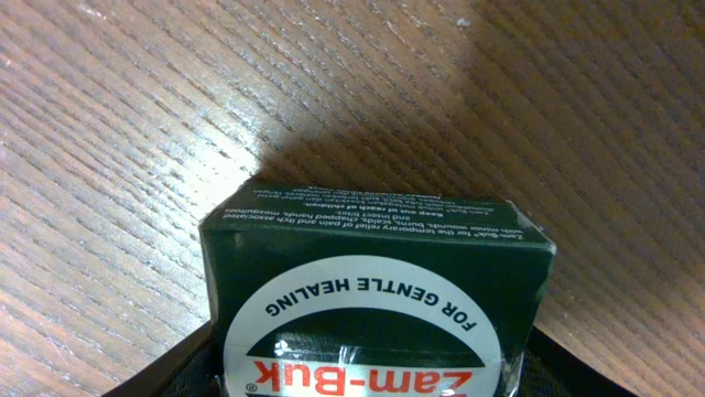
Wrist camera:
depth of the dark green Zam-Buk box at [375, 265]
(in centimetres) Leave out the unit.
6.3
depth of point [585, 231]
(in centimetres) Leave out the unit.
8.7
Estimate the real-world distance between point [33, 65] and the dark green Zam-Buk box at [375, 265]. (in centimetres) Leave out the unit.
8.5
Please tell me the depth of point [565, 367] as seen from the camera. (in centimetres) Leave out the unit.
6.2
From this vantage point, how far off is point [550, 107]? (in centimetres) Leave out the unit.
7.7
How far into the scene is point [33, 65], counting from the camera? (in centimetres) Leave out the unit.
7.7
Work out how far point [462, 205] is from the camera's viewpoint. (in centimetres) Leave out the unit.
7.9
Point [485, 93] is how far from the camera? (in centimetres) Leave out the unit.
7.6
